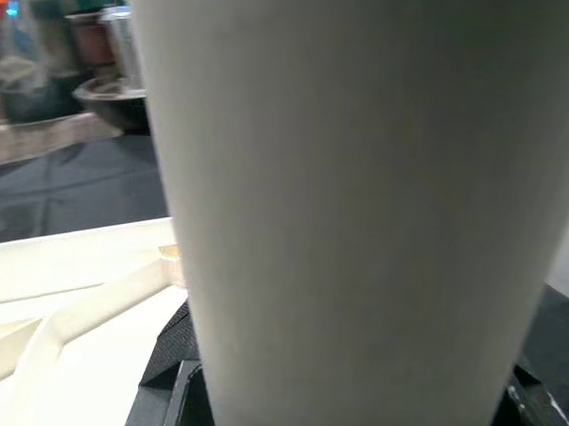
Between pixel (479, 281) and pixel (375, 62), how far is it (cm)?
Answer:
3.0 cm
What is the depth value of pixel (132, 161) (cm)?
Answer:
53.4 cm
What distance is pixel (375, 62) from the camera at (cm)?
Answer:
4.0 cm
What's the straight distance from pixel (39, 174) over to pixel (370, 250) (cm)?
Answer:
58.2 cm
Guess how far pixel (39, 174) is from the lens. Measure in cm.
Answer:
51.3 cm
